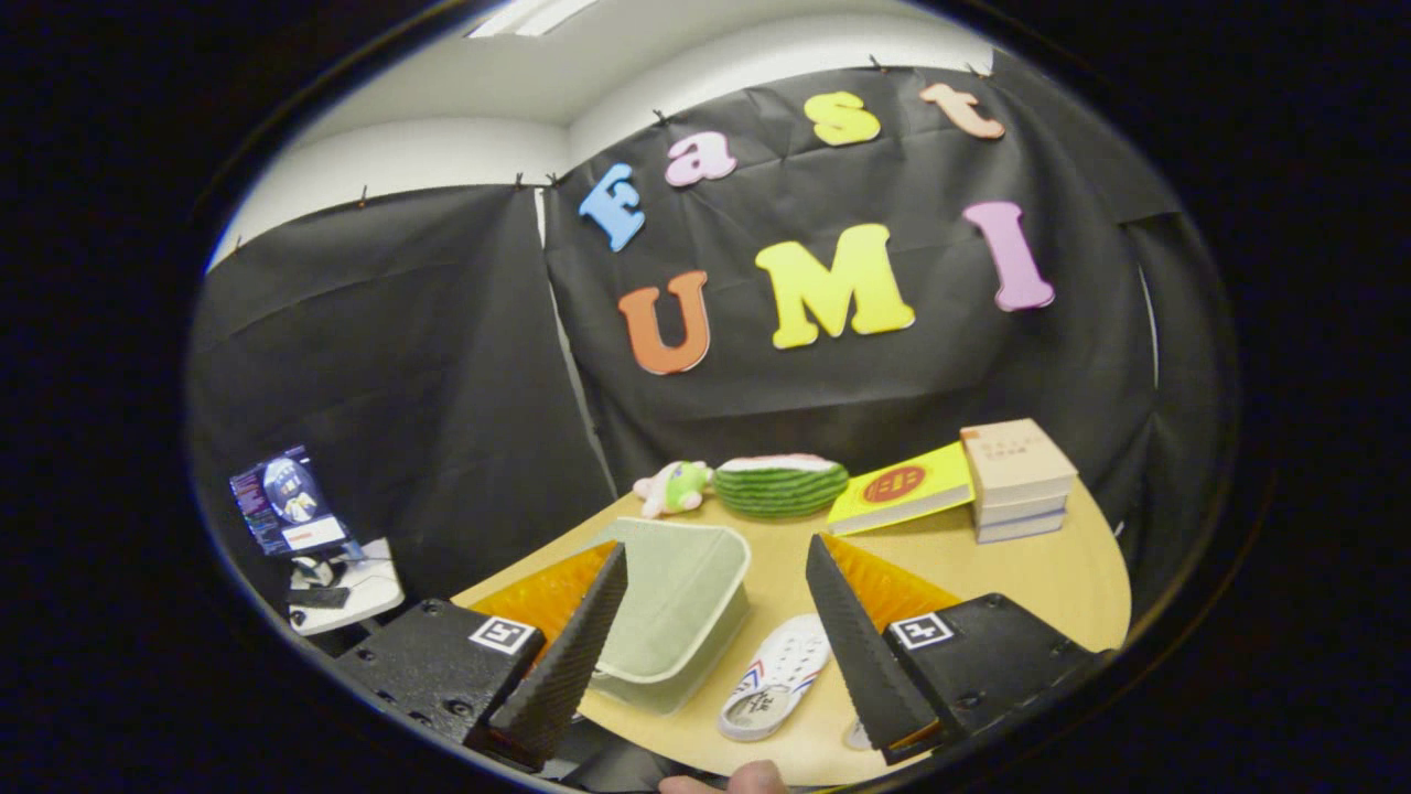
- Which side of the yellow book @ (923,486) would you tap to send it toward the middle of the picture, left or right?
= right
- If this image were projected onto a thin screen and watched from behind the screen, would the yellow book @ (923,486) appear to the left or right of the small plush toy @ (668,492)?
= left
